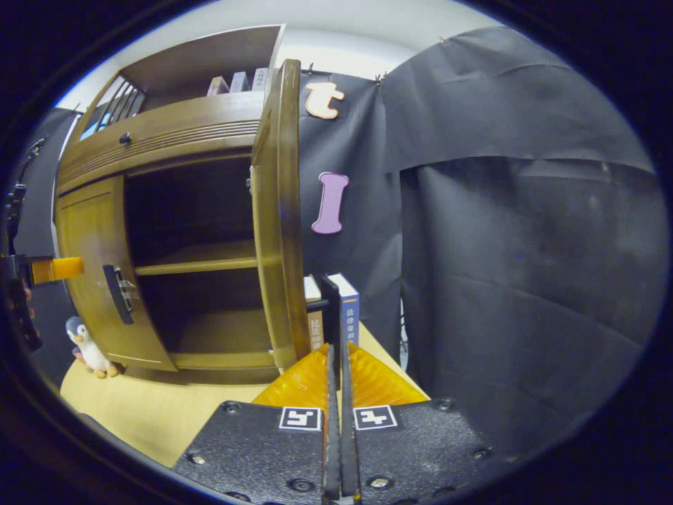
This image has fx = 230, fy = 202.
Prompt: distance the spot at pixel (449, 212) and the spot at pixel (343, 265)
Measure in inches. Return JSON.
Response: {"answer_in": 24.8}

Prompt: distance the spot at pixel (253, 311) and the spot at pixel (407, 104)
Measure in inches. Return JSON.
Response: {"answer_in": 44.6}

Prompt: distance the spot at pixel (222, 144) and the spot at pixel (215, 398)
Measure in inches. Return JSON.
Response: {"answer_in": 26.3}

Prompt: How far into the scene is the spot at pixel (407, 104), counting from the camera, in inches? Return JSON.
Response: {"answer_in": 29.3}

